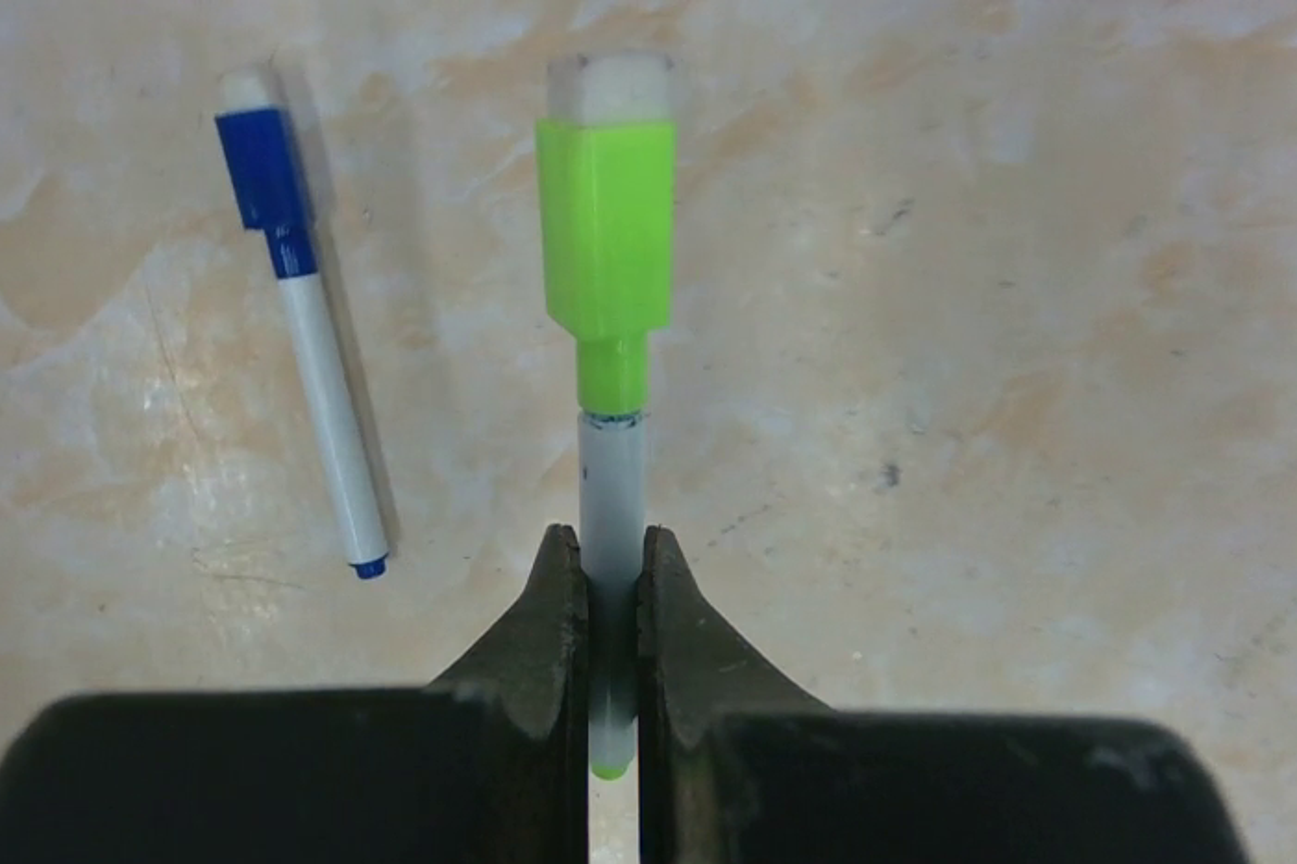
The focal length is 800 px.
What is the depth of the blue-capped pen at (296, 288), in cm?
17.1
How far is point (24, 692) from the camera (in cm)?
19.5
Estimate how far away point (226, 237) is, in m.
0.17
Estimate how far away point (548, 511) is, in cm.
19.8
